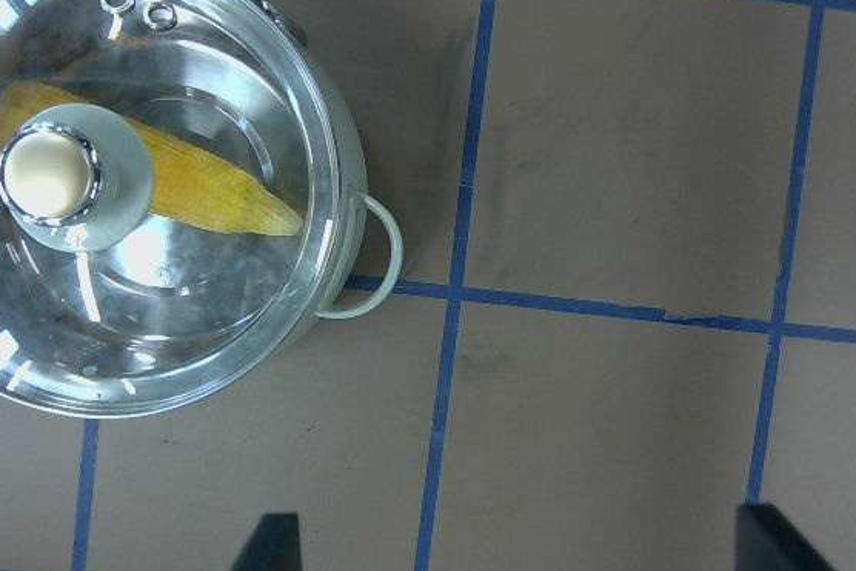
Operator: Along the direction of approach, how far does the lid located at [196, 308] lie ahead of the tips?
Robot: I'd say 10.6 in.
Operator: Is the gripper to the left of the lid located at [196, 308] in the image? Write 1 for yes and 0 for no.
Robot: 0
